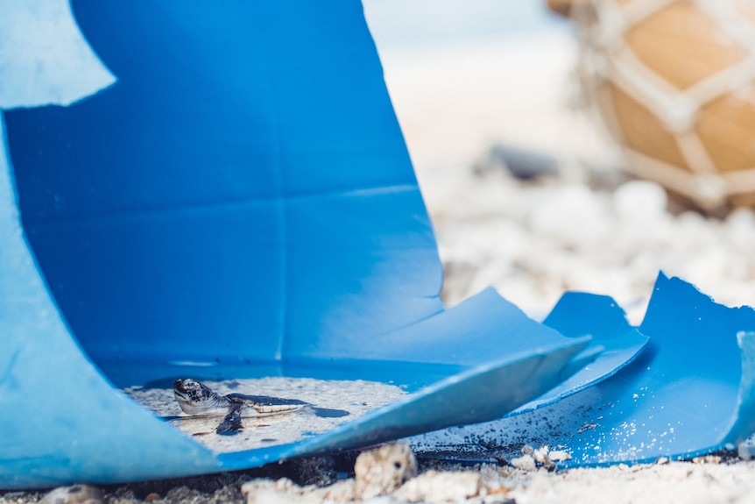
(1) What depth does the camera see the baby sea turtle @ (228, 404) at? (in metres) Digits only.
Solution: 0.557
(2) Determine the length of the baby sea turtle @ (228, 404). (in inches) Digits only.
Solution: 2.5
